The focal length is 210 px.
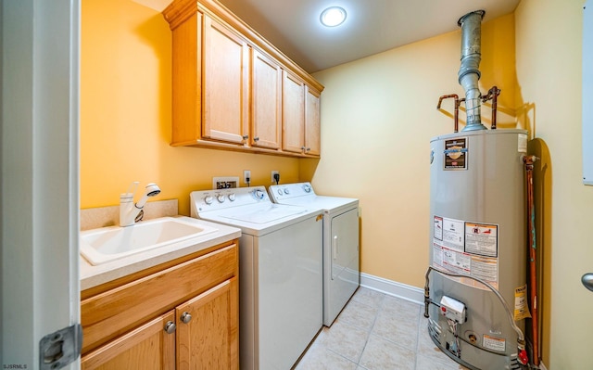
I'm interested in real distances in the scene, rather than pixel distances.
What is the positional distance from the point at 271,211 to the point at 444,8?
1.97 metres

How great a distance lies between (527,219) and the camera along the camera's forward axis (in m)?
1.25

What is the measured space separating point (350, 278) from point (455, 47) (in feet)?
7.35

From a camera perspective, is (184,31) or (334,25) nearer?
(184,31)

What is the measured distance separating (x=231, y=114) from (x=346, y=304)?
191 cm

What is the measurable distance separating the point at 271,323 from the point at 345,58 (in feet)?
8.04

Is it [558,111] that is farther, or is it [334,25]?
[334,25]

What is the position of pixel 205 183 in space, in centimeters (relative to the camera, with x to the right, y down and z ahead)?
(-73, -1, 167)

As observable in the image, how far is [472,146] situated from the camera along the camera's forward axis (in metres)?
1.32

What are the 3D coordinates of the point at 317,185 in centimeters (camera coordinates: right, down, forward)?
(26, 1, 258)

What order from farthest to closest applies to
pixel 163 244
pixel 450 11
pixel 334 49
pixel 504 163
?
1. pixel 334 49
2. pixel 450 11
3. pixel 504 163
4. pixel 163 244

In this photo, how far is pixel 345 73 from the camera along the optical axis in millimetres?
2338

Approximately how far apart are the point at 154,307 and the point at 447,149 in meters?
1.82

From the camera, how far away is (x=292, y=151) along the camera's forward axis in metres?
2.06

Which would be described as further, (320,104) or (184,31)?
(320,104)

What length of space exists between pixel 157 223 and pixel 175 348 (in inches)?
28.3

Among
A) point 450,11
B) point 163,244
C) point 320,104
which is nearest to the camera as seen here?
point 163,244

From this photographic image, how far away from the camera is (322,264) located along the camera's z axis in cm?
162

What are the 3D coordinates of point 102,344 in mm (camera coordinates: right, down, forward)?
(-607, 499, 659)

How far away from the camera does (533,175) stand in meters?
1.33

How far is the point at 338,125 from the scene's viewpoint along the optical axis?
7.87ft

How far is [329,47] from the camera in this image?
80.7 inches

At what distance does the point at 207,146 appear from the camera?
5.00 ft
